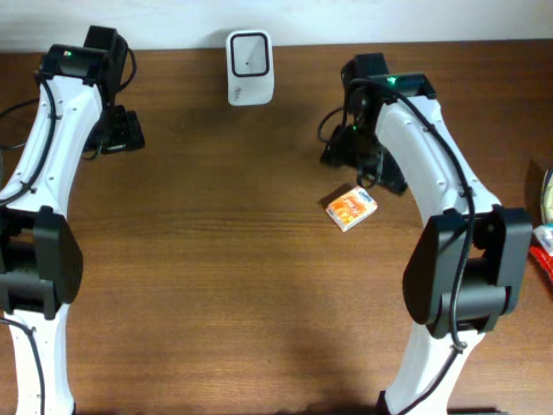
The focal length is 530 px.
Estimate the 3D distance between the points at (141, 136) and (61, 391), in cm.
39.0
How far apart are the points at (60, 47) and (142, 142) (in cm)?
22.4
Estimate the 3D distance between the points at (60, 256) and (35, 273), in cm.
5.0
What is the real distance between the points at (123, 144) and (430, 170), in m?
0.444
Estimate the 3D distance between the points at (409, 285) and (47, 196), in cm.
38.9
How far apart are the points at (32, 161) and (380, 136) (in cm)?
40.5
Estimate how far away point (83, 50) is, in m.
0.635
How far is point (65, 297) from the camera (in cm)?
56.0
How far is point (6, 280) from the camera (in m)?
0.559
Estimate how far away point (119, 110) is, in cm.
81.5
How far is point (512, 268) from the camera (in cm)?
50.1
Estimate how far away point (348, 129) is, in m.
0.824
